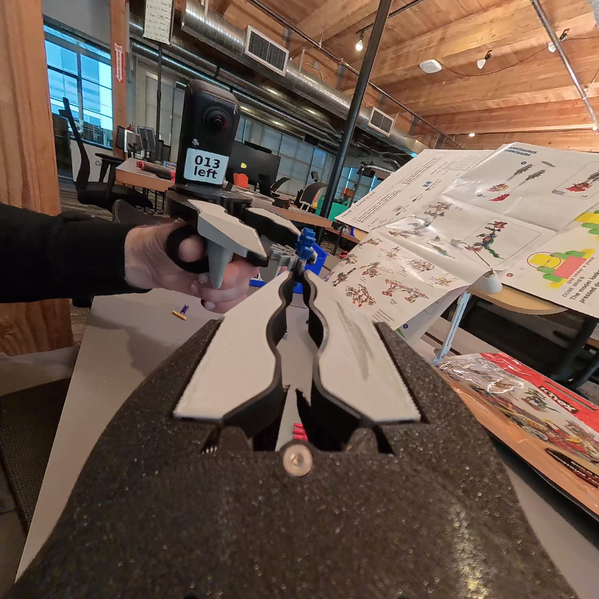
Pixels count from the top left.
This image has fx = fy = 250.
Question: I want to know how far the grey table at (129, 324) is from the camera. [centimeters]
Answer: 31.9

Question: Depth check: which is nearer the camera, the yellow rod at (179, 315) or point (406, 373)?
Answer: point (406, 373)

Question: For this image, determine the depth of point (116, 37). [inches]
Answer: 136.4

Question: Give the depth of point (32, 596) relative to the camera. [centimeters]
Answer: 3.8

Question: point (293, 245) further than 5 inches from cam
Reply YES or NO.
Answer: YES

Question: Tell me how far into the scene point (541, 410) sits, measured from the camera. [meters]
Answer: 0.374

